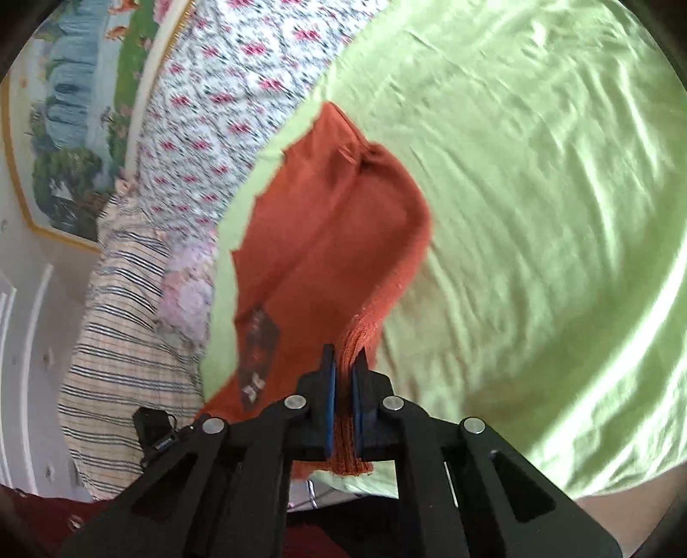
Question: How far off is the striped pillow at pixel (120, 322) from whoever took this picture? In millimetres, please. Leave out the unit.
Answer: 626

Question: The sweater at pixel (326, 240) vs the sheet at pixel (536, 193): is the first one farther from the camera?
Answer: Yep.

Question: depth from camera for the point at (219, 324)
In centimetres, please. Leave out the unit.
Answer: 68.5

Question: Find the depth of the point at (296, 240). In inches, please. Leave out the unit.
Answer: 15.8

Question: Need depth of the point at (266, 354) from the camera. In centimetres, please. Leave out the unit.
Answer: 38.2

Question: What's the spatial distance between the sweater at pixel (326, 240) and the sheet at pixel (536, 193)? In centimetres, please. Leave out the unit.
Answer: 24.7

